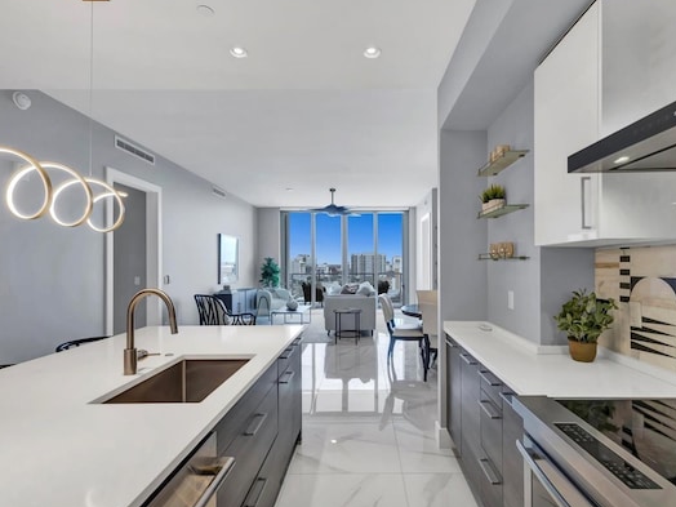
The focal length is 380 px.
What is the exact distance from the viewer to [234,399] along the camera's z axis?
4.43 ft

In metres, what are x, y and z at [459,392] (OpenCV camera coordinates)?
(0.80, 0.90, 2.38)

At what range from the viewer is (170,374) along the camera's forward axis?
195 cm

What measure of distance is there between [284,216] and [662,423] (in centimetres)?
1058

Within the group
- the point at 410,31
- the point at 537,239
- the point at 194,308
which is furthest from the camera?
the point at 194,308

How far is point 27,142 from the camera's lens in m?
3.45

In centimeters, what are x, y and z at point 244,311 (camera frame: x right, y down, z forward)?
(-197, 125, 818)

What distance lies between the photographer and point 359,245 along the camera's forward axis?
11143 mm

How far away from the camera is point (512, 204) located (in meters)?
2.41

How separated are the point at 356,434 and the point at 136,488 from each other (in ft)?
8.40

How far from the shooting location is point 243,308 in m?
8.13

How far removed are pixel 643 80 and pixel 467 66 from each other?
974 millimetres

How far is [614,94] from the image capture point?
133 cm

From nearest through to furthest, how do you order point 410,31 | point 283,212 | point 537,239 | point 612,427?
1. point 612,427
2. point 537,239
3. point 410,31
4. point 283,212

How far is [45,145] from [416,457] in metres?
4.17

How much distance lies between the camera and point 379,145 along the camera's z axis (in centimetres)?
488

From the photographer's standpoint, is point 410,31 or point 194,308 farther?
point 194,308

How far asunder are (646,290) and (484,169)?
4.08 ft

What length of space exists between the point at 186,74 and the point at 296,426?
2.66 metres

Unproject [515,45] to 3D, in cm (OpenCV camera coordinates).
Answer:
(86, -100, 178)

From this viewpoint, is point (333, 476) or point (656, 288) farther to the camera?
point (333, 476)

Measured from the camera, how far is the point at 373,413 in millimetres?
3502

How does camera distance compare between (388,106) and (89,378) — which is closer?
(89,378)
